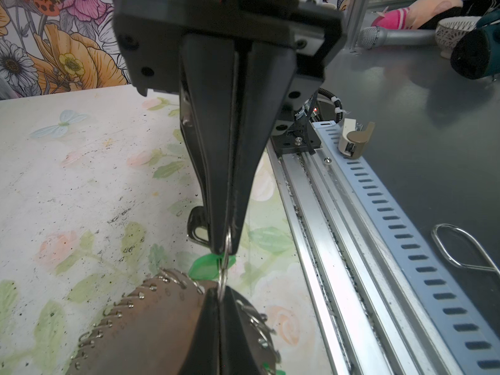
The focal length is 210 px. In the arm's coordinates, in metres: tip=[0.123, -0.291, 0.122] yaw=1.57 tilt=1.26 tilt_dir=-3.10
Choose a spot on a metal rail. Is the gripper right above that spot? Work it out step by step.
Metal rail: pixel (326, 247)
Spot straight below the gripper: (235, 350)
Offset right in the picture ~ 0.103 m
Offset up in the picture ~ 0.081 m
Picture right, in the arm's axes = (cos(yaw), sin(yaw)) = (cos(1.57), sin(1.57)) = (0.001, 1.000)
Picture up, in the arm's axes = (-sin(yaw), cos(yaw)) = (-1.000, 0.001)
Move = offset right * picture right + offset up * picture up = 0.103 * (0.001, 1.000) + 0.081 * (-1.000, 0.001) = (-0.081, 0.103) m
New position = tip + move = (0.123, -0.291) + (-0.081, 0.103) = (0.042, -0.188) m
Distance to move = sqrt((-0.081)**2 + 0.103**2) = 0.131 m
Lined up (within 0.02 m)? 0.131 >= 0.02, so no
